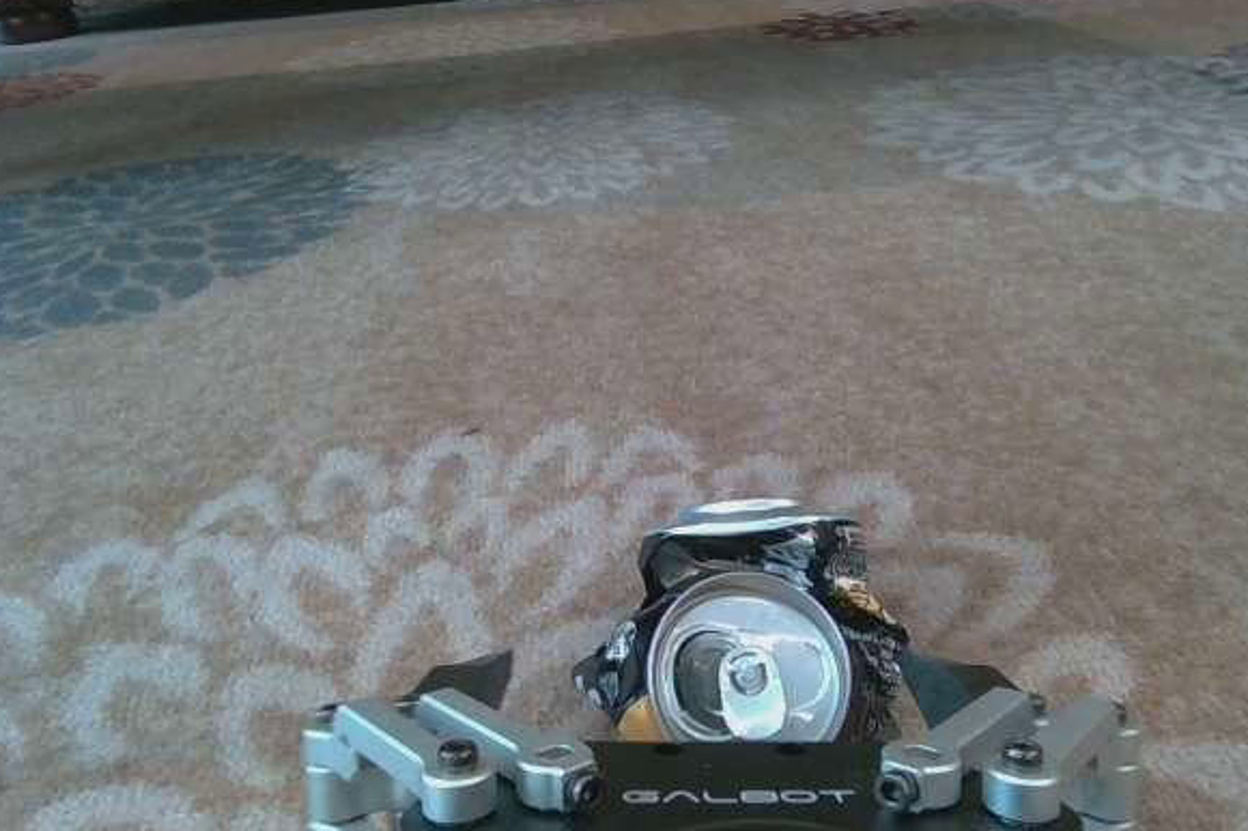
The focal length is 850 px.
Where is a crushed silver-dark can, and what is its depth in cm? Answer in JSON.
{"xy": [760, 640], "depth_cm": 21.2}
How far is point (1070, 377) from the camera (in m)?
0.369
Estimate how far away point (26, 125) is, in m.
0.921
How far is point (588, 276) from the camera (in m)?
0.491
